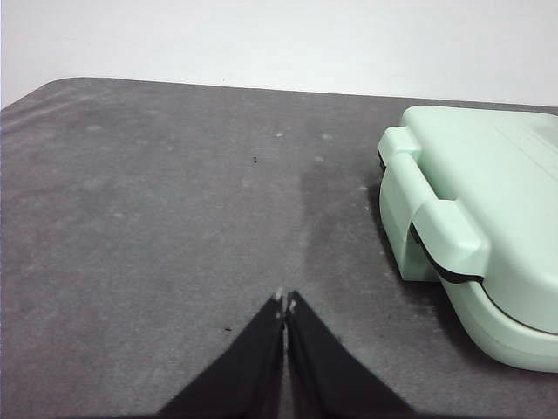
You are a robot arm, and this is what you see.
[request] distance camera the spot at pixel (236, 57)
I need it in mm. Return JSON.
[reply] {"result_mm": 655}
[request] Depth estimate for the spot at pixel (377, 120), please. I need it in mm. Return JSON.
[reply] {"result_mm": 587}
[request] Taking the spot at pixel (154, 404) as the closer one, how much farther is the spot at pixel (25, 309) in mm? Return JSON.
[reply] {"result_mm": 46}
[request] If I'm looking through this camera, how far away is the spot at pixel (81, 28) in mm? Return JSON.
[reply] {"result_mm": 621}
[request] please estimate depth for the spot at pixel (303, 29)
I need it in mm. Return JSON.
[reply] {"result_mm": 638}
